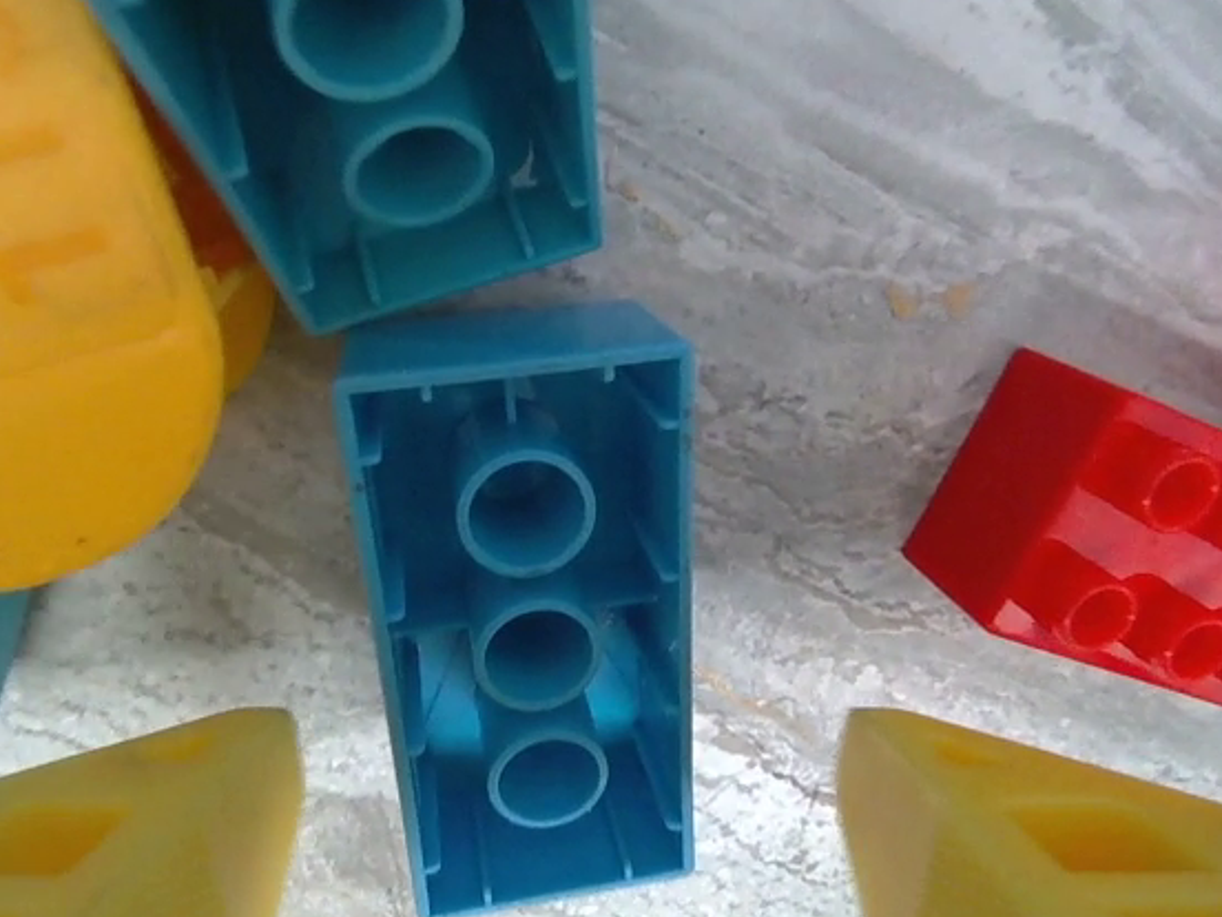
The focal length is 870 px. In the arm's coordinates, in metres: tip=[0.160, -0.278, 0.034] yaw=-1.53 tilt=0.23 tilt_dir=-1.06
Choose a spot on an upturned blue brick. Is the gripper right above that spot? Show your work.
Upturned blue brick: pixel (510, 603)
Going straight down, the gripper lands at: (567, 755)
Offset right in the picture ≈ -0.006 m
Offset up in the picture ≈ 0.020 m
Picture right, in the arm's axes = (cos(yaw), sin(yaw)) = (cos(-1.53), sin(-1.53)) = (0.041, -0.999)
Picture up, in the arm's axes = (-sin(yaw), cos(yaw)) = (0.999, 0.041)
Move = offset right × picture right + offset up × picture up = -0.006 × (0.041, -0.999) + 0.020 × (0.999, 0.041) = (0.020, 0.007) m
Target = tip + move = (0.160, -0.278) + (0.020, 0.007) = (0.180, -0.271) m
Length of the move = √(0.020² + 0.007²) = 0.021 m
Lined up (within 0.02 m)? 0.021 ≥ 0.02, so no
